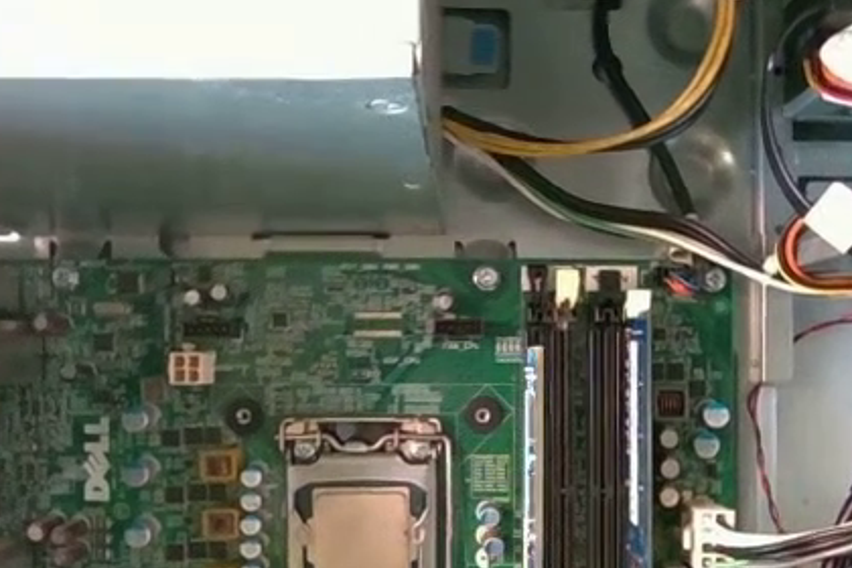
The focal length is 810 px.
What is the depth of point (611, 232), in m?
0.25
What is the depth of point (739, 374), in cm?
27.0
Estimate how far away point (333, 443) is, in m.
0.25
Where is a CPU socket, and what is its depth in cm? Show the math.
Pixel: (370, 495)
Edges: (287, 531), (439, 531)
Span in pixels = 439 - 287 = 152 px
Actual span ~ 4.7 cm
Distance from the camera = focal length * actual span / span in pixels = 810 * 4.7 / 152 = 25.0 cm
